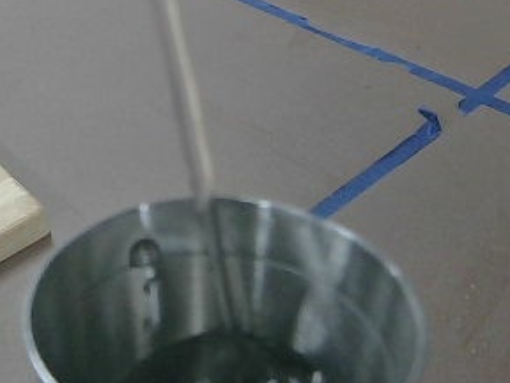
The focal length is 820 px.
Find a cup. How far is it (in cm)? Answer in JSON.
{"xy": [142, 364], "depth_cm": 19.8}
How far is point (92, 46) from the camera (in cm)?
57.1
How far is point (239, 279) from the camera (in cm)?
21.0
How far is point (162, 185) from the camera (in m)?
0.44
